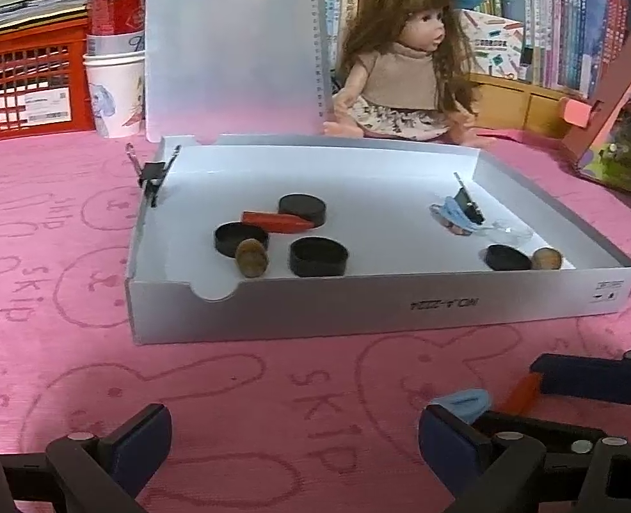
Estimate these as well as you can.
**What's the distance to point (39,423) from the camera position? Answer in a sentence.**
Point (39,423) lies at roughly 6.1 inches from the camera.

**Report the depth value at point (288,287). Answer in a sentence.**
The estimated depth of point (288,287) from the camera is 8.0 inches.

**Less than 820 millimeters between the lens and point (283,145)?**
Yep

